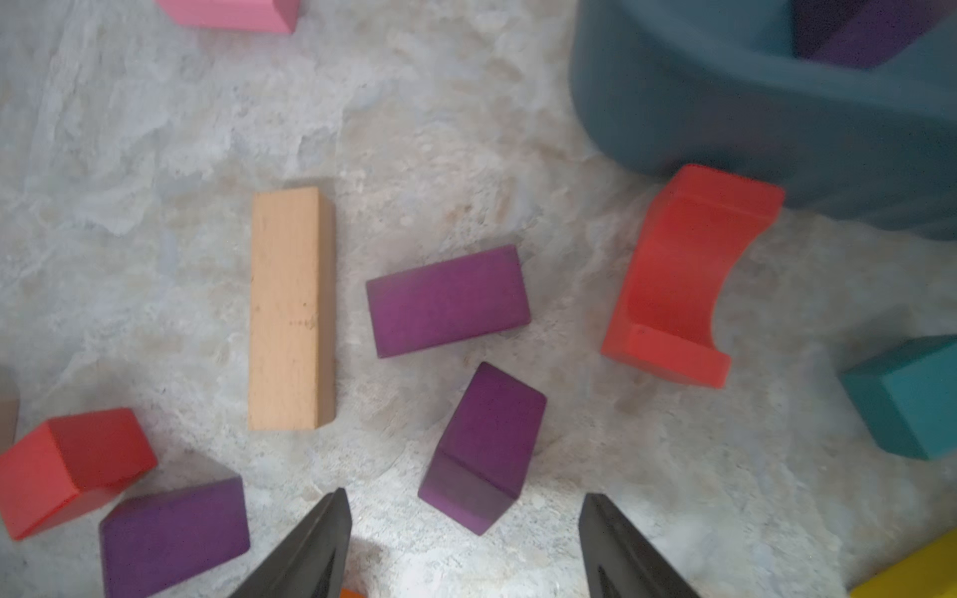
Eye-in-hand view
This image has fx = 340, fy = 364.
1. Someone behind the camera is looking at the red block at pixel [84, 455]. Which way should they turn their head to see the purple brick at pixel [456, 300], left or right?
right
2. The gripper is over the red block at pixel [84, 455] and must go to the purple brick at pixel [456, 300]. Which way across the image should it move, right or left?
right
